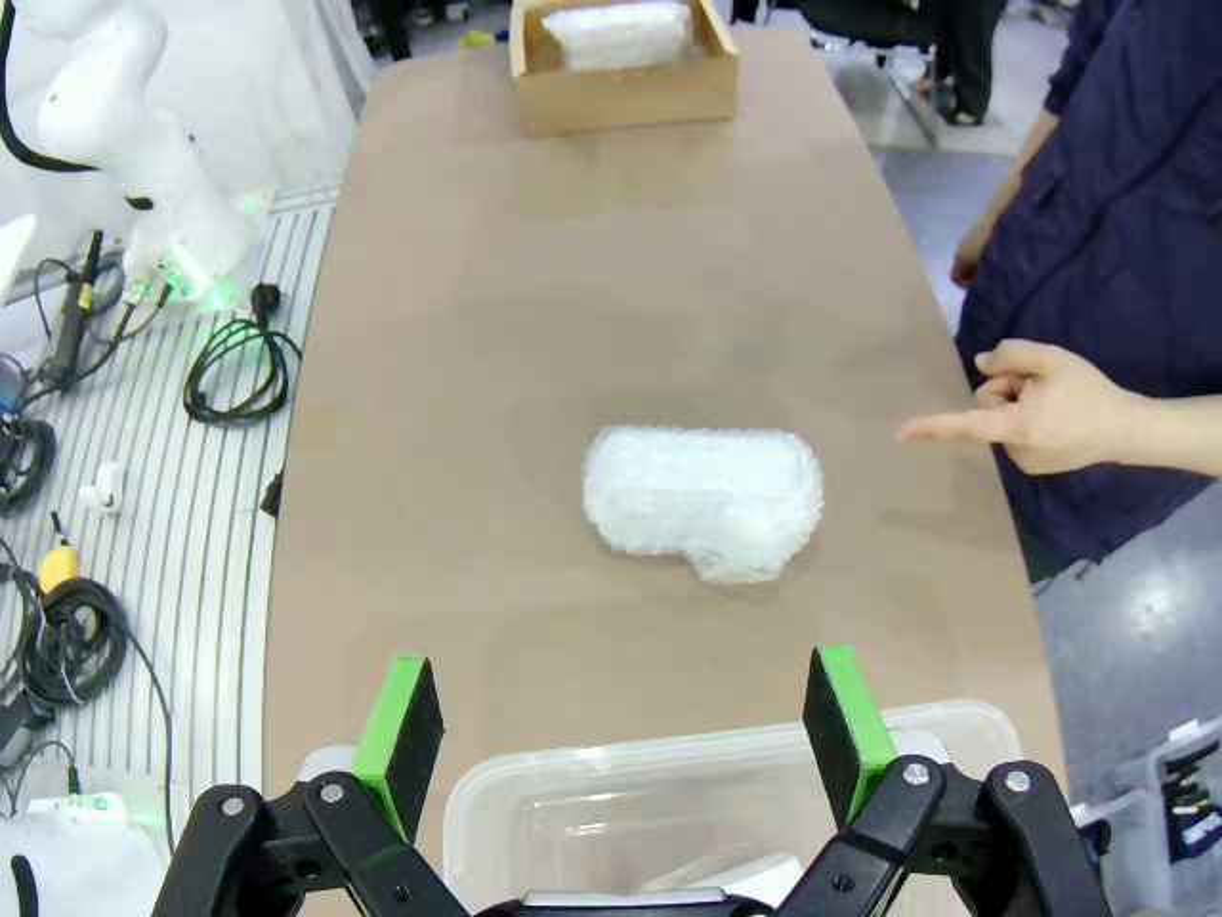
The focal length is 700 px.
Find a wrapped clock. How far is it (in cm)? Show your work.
Pixel: (699, 501)
Edges: (582, 503), (821, 507)
Size in the image = √((821 - 582)² + (507 - 503)²) = 239 px
Physical size ≈ 15.6 cm
Depth = focal length · physical size / size in the image = 700 · 15.6 / 239 = 45.7 cm
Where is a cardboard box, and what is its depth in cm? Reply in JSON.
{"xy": [621, 92], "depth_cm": 67.1}
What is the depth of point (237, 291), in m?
0.823
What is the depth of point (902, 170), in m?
1.938
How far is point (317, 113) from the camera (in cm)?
168.9
